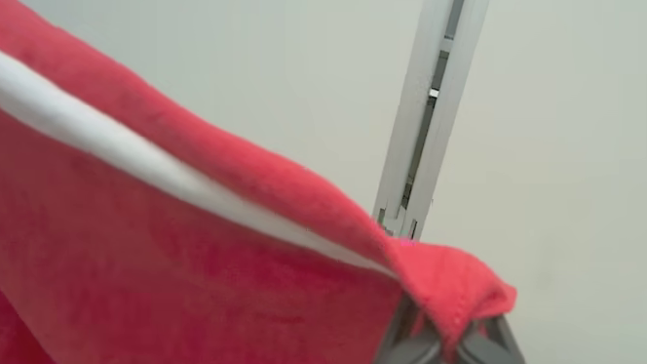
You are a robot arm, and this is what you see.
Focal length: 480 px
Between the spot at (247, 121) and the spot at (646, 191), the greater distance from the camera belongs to the spot at (247, 121).
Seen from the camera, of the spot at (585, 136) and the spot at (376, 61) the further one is the spot at (376, 61).
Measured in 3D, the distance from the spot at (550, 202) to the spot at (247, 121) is 46.8 centimetres.
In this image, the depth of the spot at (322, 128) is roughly 74.7 centimetres.
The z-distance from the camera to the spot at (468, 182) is 66.7 centimetres.
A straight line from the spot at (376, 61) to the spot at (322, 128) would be 12.6 centimetres long.
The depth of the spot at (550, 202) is 62.3 centimetres.
